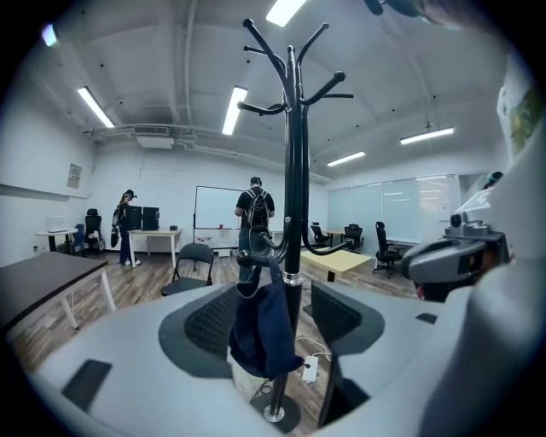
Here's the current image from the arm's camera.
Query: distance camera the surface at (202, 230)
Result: 2.984 metres
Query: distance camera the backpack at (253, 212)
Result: 1.657 metres
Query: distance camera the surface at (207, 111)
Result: 2.125 metres
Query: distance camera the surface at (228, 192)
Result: 2.668 metres
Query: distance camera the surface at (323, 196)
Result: 4.752 metres
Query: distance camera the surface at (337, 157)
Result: 4.079 metres
